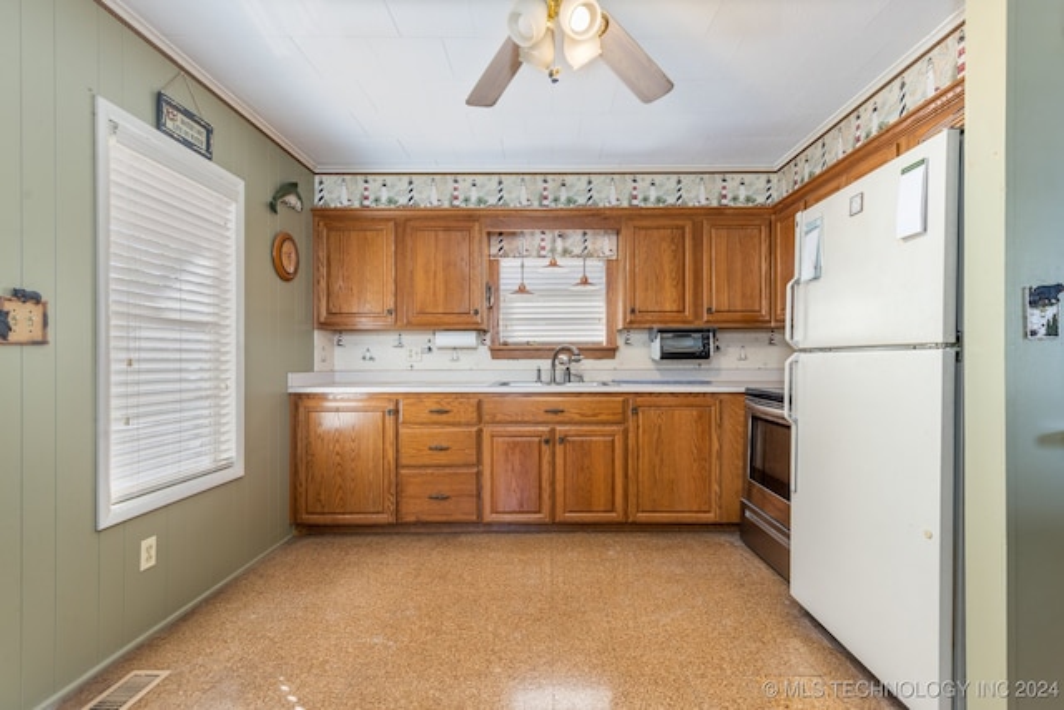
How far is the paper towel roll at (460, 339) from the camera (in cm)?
349.0
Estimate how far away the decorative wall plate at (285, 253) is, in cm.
292.0
